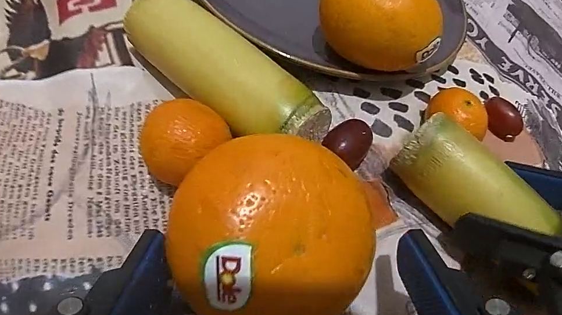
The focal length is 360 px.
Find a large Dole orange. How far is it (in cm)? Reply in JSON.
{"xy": [270, 236], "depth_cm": 8.5}
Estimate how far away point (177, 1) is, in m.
0.155
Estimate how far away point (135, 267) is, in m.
0.086
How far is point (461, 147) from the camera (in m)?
0.131
